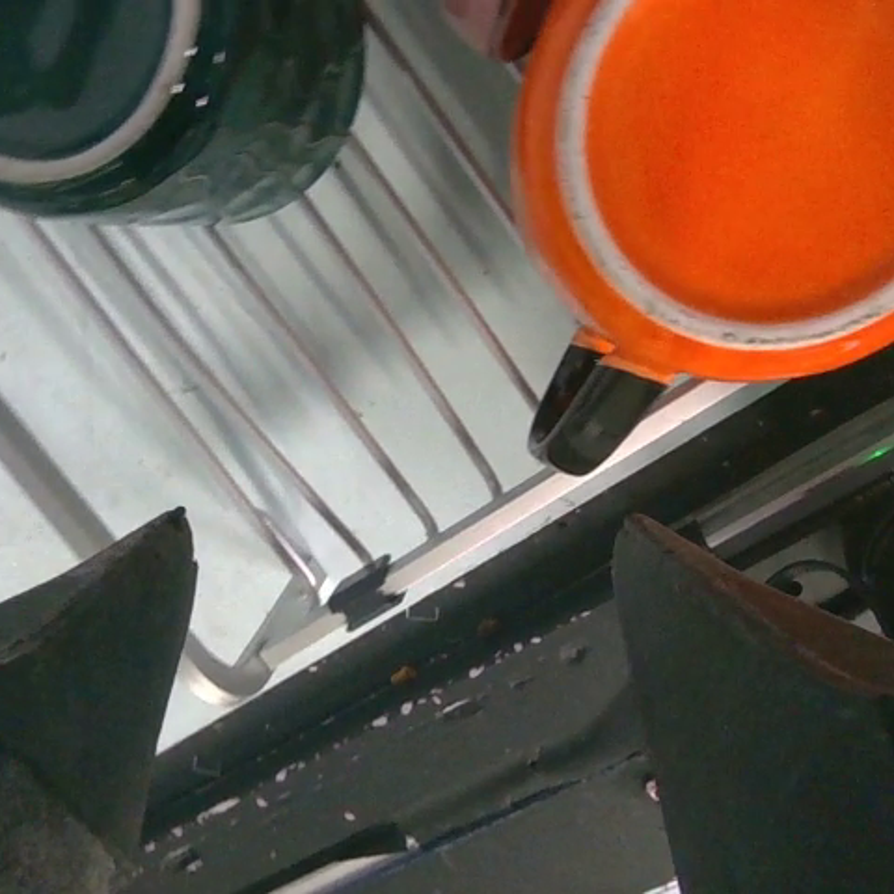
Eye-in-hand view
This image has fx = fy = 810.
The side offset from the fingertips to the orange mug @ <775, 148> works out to 6.0 cm to the right.
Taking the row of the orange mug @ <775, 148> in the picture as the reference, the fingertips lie below it.
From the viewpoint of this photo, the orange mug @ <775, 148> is 12.8 cm away.
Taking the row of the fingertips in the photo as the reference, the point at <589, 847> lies below it.
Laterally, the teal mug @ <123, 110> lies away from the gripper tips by 5.0 cm to the left.
